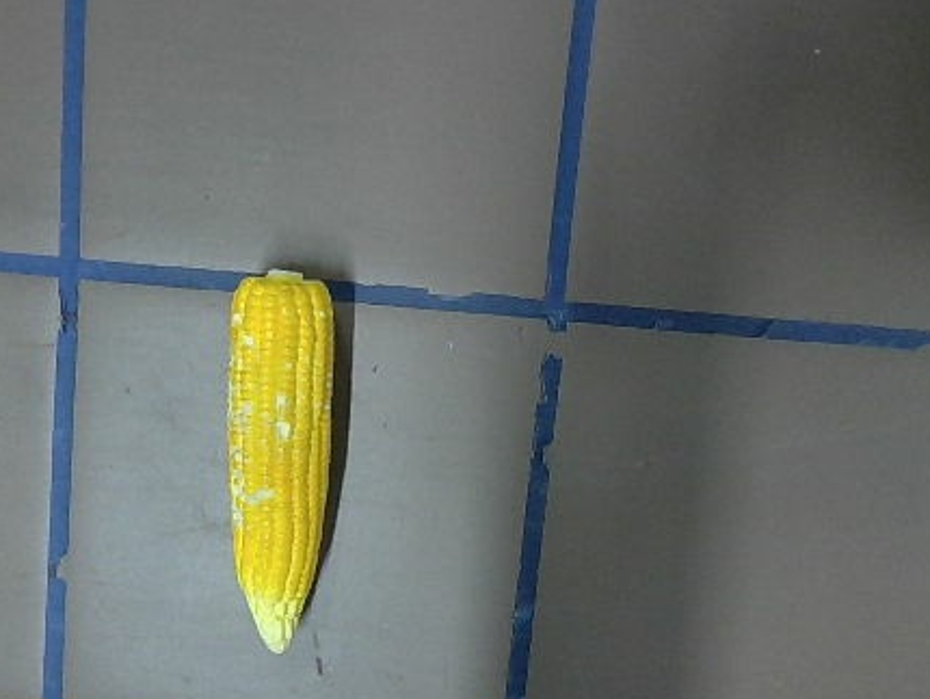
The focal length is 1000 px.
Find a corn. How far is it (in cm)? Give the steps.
Location: (284, 314)
Endpoints: (272, 650), (283, 271)
Size in pixels = sqrt((283 - 272)^2 + (650 - 271)^2) = 379 px
Physical size ≈ 19.2 cm
Distance = focal length * physical size / size in pixels = 1000 * 19.2 / 379 = 50.7 cm
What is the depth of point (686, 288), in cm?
48.2
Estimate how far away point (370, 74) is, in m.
0.471
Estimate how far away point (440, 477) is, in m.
0.500
